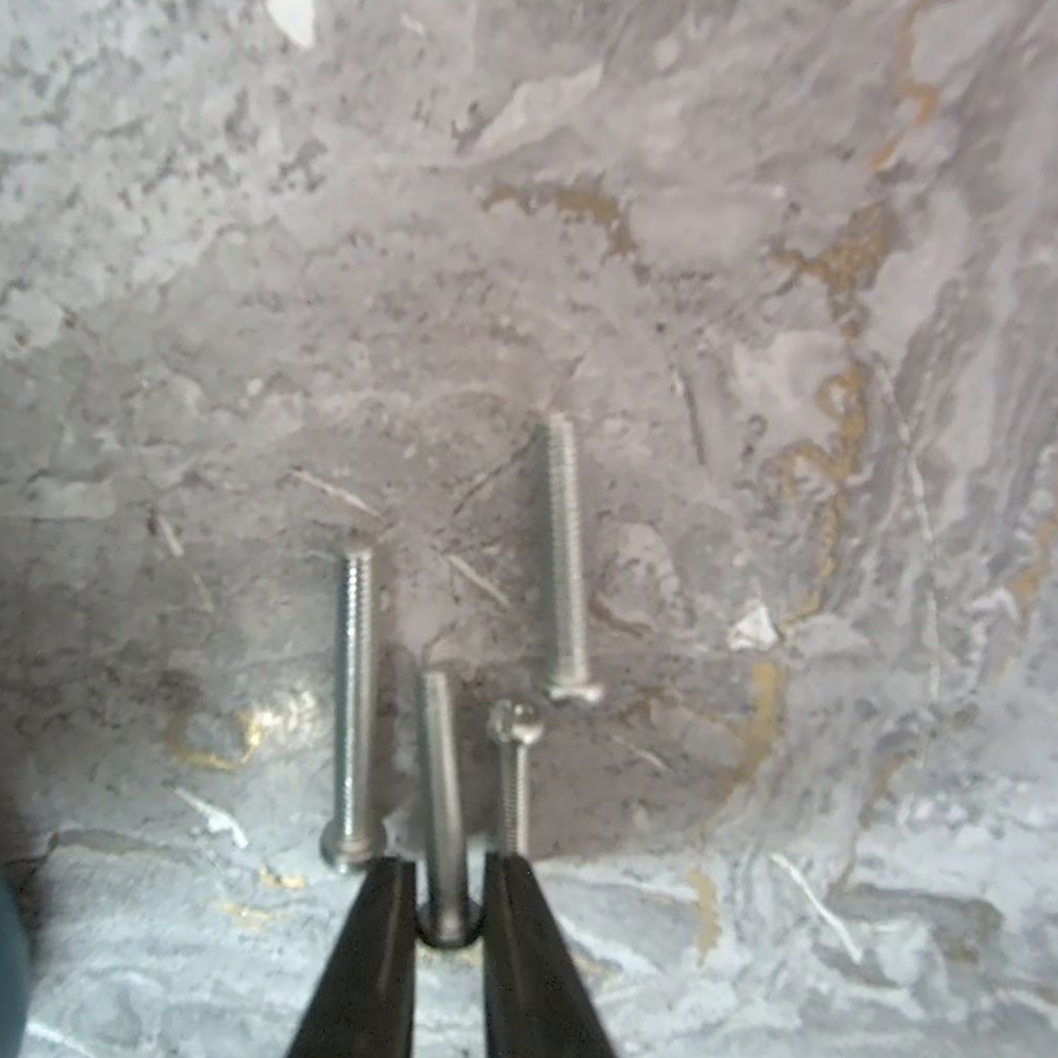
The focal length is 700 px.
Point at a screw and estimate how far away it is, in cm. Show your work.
Pixel: (353, 837)
Endpoints: (352, 546), (352, 869)
Apparent span = 869 − 546 = 323 px
Actual span ≈ 4.3 cm
Depth = focal length × actual span / apparent span = 700 × 4.3 / 323 = 9.3 cm
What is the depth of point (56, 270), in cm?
8.3
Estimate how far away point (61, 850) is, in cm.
10.8
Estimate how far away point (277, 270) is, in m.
0.082
